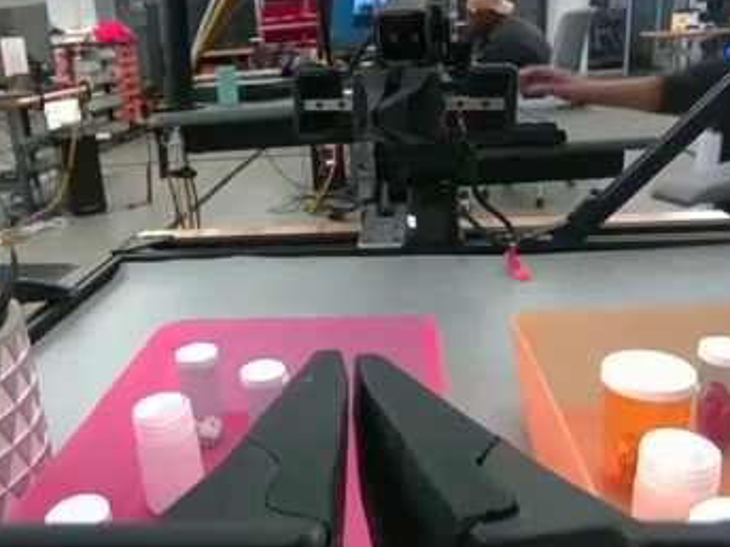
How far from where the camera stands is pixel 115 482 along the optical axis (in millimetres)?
349

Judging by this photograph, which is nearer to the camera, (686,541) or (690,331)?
(686,541)

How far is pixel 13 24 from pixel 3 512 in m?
4.706

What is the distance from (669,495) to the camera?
315 mm

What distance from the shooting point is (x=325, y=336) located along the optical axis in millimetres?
467

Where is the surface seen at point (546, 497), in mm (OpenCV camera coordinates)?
(16, 20, 65)

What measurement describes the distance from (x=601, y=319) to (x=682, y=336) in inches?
1.93

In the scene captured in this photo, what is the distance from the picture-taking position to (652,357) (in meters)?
0.395

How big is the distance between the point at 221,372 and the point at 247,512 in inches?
15.77

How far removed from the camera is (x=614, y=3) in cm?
397.1

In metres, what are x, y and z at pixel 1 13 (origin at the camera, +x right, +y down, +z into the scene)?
(-2.347, -1.679, 4.147)

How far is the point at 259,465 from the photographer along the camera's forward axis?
0.222ft

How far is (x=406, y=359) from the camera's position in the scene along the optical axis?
0.439m

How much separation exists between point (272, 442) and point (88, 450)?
1.062 feet

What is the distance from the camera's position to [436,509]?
2.62 inches

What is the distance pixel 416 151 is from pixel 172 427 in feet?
1.709

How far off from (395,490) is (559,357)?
385 mm

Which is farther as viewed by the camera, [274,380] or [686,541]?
[274,380]

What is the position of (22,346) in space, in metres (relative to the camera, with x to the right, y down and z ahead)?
(-0.168, 0.036, 0.320)

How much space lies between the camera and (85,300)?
0.697 metres
